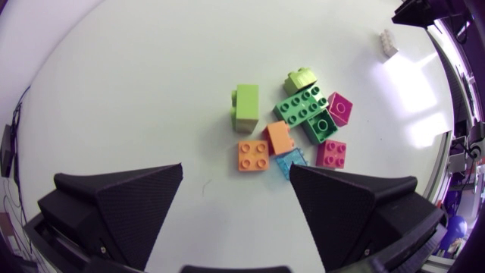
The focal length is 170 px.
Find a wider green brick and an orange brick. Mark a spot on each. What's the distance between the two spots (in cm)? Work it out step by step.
Wider green brick: at (307, 102), depth: about 18.8 cm
Orange brick: at (253, 149), depth: about 17.5 cm
Gap across the image: about 8.3 cm
Depth gap = 18.8 - 17.5 = 1.3 cm
Straight-line distance = sqrt(gap across the image^2 + depth gap^2) = sqrt(8.3^2 + 1.3^2) = 8.4 cm
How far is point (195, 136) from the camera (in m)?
0.199
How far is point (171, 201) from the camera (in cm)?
9.6
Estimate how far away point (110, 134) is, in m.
0.201
